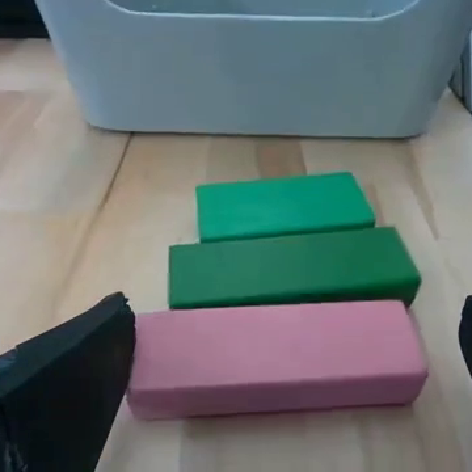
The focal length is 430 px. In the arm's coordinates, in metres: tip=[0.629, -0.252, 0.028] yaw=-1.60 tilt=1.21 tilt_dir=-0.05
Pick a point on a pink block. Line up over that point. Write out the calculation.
Pink block: pixel (274, 355)
Spot straight below the gripper: (298, 327)
Error right in the image ≈ -0.007 m
Error up in the image ≈ -0.008 m
Image right, in the arm's axes = (cos(yaw), sin(yaw)) = (cos(-1.60), sin(-1.60)) = (-0.029, -1.000)
Image up, in the arm's axes = (-sin(yaw), cos(yaw)) = (1.000, -0.029)
Move = error right × image right + error up × image up = -0.007 × (-0.029, -1.000) + (-0.008) × (1.000, -0.029) = (-0.008, 0.007) m
New position = tip + move = (0.629, -0.252) + (-0.008, 0.007) = (0.621, -0.245) m
Distance to move = √((-0.008)² + 0.007²) = 0.011 m
Already lined up (within 0.02 m)? 0.011 < 0.02, so yes
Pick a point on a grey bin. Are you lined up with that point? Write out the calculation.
Grey bin: pixel (258, 59)
Spot straight below the gripper: (298, 327)
Error right in the image ≈ -0.013 m
Error up in the image ≈ 0.113 m
Image right, in the arm's axes = (cos(yaw), sin(yaw)) = (cos(-1.60), sin(-1.60)) = (-0.029, -1.000)
Image up, in the arm's axes = (-sin(yaw), cos(yaw)) = (1.000, -0.029)
Move = error right × image right + error up × image up = -0.013 × (-0.029, -1.000) + 0.113 × (1.000, -0.029) = (0.113, 0.010) m
New position = tip + move = (0.629, -0.252) + (0.113, 0.010) = (0.742, -0.242) m
Distance to move = √(0.113² + 0.010²) = 0.113 m
Lined up (within 0.02 m)? 0.113 ≥ 0.02, so no
